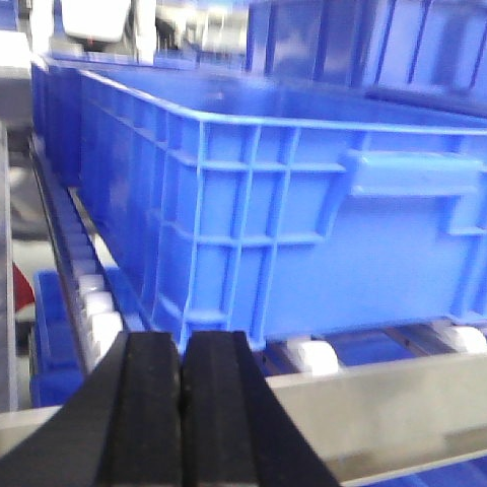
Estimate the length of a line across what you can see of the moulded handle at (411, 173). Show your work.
Physical size ≈ 2.9 cm
Edges: (411, 152), (411, 196)
Apparent size = 196 − 152 = 44 px
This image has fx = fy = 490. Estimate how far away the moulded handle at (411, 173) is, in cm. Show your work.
Distance = focal length × physical size ÷ apparent size = 490 × 2.9 ÷ 44 = 32.3 cm
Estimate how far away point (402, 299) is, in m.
0.39
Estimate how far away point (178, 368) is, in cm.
9.7
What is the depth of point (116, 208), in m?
0.47
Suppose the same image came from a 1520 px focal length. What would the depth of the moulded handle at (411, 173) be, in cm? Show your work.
Distance = focal length × physical size ÷ apparent size = 1520 × 2.9 ÷ 44 = 100.2 cm
